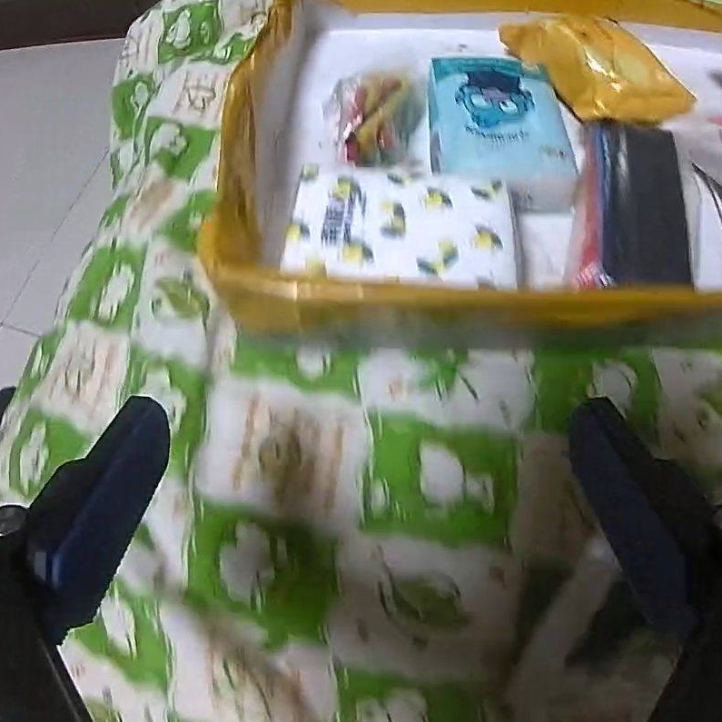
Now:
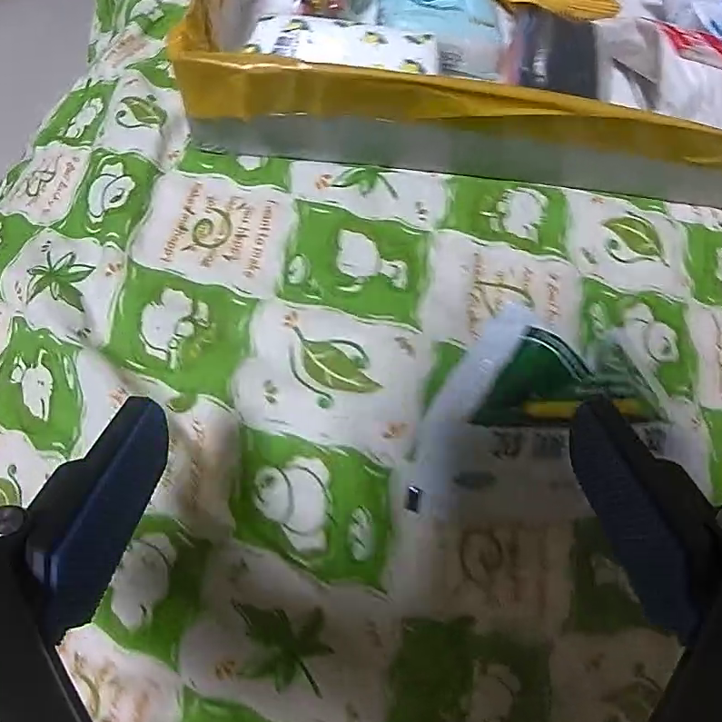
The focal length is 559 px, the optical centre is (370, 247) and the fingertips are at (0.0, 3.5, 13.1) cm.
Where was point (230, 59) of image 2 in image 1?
[275, 275]
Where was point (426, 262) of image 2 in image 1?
[514, 473]
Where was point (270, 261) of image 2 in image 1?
[347, 489]
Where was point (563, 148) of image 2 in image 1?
[651, 319]
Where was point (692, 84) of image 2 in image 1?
out of view
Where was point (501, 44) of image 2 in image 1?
[576, 175]
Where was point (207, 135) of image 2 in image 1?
[258, 335]
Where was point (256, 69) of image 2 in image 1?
[308, 294]
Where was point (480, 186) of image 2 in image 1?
[565, 369]
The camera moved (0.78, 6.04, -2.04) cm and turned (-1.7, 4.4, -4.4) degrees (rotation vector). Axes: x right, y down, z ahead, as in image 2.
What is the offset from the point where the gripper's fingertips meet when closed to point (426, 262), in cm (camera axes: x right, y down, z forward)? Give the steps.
In image 1: (514, 473)
Lens distortion: too large to triangulate
Depth by eye ≈ 17.7 cm
Right of the camera = (x − centre x) × depth ÷ focal length = (426 − 370) × 17.7 ÷ 559 = 1.8 cm
Down from the camera = (y − centre y) × depth ÷ focal length = (262 − 247) × 17.7 ÷ 559 = 0.5 cm
From the fingertips = (right, down, depth) − fingertips = (1.8, 0.5, 17.7) − (0.0, 3.5, 13.1) = (1.8, -3.0, 4.6) cm
If I closed now, would that point be between the fingertips? no
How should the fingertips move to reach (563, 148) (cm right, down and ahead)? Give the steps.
In image 1: (651, 319)
Lens distortion: too large to triangulate
Depth by eye ≈ 18.1 cm
Right of the camera ≈ 6.6 cm
Down from the camera ≈ -3.4 cm
From the fingertips = (right, down, depth) − fingertips = (6.6, -3.4, 18.1) − (0.0, 3.5, 13.1) = (6.6, -6.9, 5.0) cm
If I closed now, would that point be between the fingertips? no
